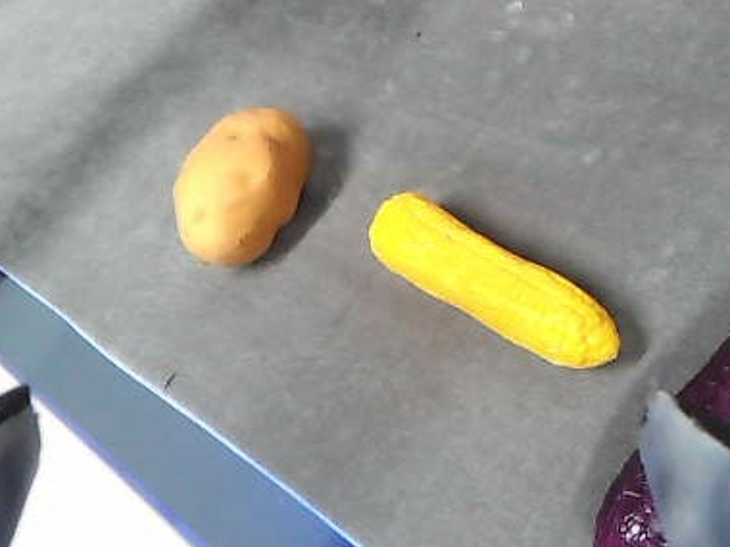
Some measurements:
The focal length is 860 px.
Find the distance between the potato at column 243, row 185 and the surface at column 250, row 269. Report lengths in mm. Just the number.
57

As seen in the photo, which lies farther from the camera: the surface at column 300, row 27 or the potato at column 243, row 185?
surface at column 300, row 27

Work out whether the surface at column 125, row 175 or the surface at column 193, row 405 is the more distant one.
surface at column 125, row 175

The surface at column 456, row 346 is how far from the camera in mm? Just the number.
406

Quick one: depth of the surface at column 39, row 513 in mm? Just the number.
472

